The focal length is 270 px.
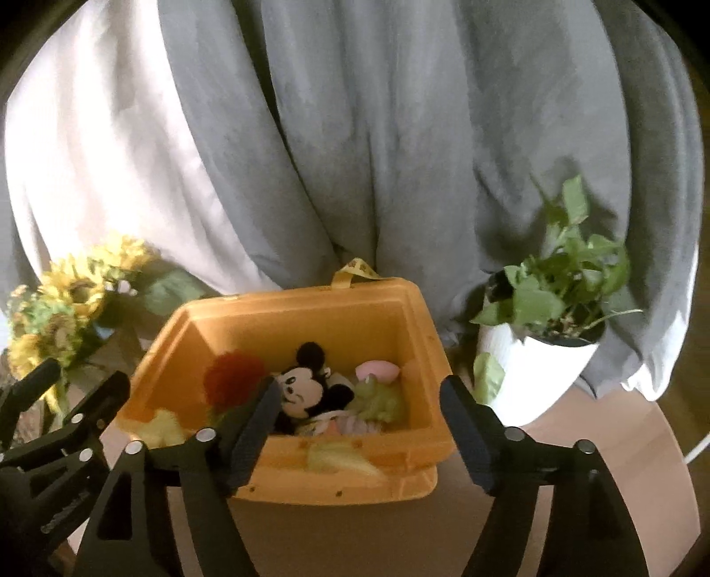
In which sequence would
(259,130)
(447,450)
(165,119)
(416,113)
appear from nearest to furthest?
(447,450) → (416,113) → (259,130) → (165,119)

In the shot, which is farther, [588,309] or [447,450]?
[588,309]

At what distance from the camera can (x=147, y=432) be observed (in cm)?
14.7

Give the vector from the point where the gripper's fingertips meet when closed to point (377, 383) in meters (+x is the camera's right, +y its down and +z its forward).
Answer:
(0.018, 0.048, 0.160)

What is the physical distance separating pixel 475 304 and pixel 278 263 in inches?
11.95

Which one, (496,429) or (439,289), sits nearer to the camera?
(496,429)

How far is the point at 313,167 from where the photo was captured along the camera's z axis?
0.845 ft

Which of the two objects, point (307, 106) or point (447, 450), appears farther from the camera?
point (307, 106)

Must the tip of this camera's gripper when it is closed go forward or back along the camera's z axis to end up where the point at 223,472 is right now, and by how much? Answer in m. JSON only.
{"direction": "back", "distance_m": 0.069}

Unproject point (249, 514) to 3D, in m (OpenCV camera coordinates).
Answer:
(-0.119, 0.225, 0.213)

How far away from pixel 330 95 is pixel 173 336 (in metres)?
0.312

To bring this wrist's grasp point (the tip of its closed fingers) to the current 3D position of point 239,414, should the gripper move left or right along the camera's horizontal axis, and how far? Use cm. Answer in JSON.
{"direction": "left", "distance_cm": 4.2}

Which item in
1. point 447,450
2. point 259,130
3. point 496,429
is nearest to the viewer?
point 496,429

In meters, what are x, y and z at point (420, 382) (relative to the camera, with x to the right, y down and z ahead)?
(0.049, 0.063, 0.212)

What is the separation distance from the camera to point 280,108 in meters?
0.215

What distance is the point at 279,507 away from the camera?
222mm

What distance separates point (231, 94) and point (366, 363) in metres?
0.340

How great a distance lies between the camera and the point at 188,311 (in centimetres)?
29.6

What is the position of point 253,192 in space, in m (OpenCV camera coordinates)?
(-0.114, -0.121, 0.261)

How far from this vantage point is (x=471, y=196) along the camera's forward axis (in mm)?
256

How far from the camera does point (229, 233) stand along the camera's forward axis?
1.190 feet

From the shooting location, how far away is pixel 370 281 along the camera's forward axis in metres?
0.300

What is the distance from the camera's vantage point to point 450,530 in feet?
0.628

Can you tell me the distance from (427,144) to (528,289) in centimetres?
14.8

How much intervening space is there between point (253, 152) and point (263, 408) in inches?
9.58

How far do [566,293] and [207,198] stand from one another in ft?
1.494

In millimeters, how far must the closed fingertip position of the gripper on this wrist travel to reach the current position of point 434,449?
72
